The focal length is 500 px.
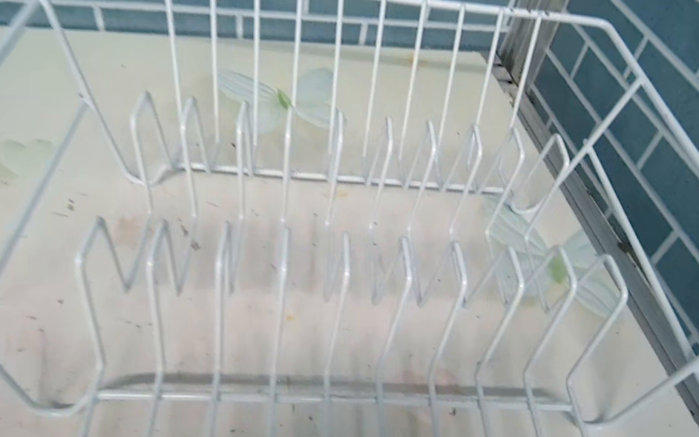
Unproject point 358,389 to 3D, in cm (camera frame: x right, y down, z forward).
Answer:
(0.5, 8.5, 26.3)

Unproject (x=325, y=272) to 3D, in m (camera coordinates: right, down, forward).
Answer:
(-0.014, 0.032, 0.309)

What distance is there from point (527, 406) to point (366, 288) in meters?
0.109

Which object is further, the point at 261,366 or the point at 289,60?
the point at 289,60

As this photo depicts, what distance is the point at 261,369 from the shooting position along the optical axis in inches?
10.34

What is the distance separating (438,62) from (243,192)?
0.853 feet

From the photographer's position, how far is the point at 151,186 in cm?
33.7

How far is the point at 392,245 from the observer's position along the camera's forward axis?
1.093ft

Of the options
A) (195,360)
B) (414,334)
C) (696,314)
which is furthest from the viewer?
(696,314)

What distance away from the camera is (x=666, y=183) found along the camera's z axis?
393mm

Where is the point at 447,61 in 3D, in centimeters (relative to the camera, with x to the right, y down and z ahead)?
(9.9, -14.6, 50.2)

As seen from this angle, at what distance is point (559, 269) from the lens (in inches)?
13.50

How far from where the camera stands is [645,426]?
274mm

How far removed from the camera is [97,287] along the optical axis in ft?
0.929

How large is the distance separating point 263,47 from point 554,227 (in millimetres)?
295

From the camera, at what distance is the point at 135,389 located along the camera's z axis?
24.9cm

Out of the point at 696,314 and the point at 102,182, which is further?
the point at 696,314

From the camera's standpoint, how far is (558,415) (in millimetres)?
271

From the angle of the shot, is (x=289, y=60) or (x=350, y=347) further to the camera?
(x=289, y=60)

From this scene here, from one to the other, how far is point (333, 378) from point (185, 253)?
11.5 cm

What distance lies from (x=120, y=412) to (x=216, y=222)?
120 mm

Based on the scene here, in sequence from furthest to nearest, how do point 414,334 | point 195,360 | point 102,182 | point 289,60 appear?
point 289,60 > point 102,182 > point 414,334 > point 195,360

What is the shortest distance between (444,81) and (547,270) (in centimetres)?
21.1
